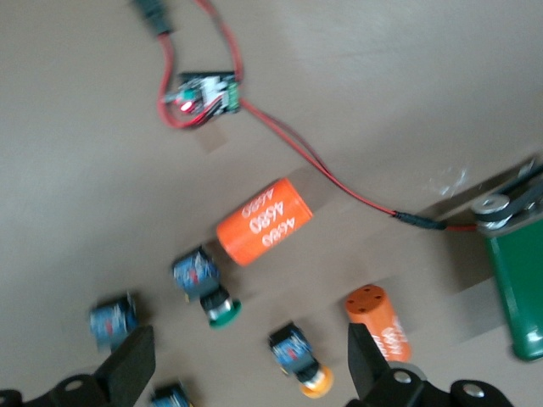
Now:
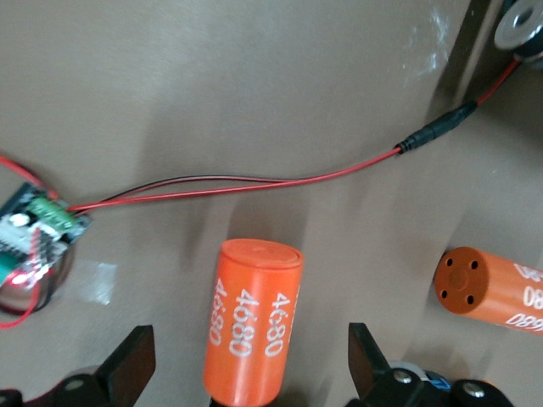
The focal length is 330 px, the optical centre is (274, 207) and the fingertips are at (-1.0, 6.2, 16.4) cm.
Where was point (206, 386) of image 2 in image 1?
[220, 229]
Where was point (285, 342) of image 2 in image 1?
[272, 244]
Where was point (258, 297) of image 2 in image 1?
[284, 211]
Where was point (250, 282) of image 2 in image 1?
[288, 202]
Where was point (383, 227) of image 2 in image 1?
[353, 243]
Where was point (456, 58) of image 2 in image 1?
[455, 199]
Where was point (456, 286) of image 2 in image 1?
[360, 300]
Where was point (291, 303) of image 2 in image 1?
[292, 229]
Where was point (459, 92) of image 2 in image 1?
[443, 216]
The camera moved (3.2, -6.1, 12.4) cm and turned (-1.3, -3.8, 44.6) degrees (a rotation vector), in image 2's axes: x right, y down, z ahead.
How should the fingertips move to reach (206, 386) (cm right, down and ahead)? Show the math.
Match in image 1: (220, 229)
Lens distortion: small
With the camera's turn undone = (220, 229) rotated by (1.3, 3.8, -44.6) degrees = (268, 245)
Disparity in y = 245 - 386 = -141 px
Pixels from centre = 245 - 207 = 38 px
Depth = (focal length · move down - pixels from centre · move ahead) / disparity = (330 · (-6.1) - 38 · 12.4) / (-141) = (-2013 - 471.2) / (-141) = -2484.2 / (-141) = 17.6 cm
Right of the camera ≈ -3.6 cm
Down from the camera ≈ 9.7 cm
From the fingertips = (right, down, depth) - fingertips = (-3.6, 9.7, 17.6) - (-1.0, 6.2, 16.4) = (-2.6, 3.5, 1.2) cm
Would the fingertips close on that exact spot? no
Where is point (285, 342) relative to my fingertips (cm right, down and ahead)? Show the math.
Match in image 1: (272, 244)
Lens distortion: small
With the camera's turn undone = (272, 244) rotated by (1.3, 3.8, -44.6) degrees = (316, 220)
Disparity in y = 220 - 342 = -122 px
Pixels from centre = 220 - 207 = 13 px
Depth = (focal length · move down - pixels from centre · move ahead) / disparity = (330 · (-6.1) - 13 · 12.4) / (-122) = (-2013 - 161.2) / (-122) = -2174.2 / (-122) = 17.8 cm
Right of the camera = (x - centre x) · depth / focal length = (285 - 274) · 17.8 / 330 = 0.6 cm
Down from the camera = (y - centre y) · depth / focal length = (342 - 207) · 17.8 / 330 = 7.3 cm
From the fingertips = (right, down, depth) - fingertips = (0.6, 7.3, 17.8) - (-1.0, 6.2, 16.4) = (1.6, 1.1, 1.4) cm
Would the fingertips close on that exact spot? maybe
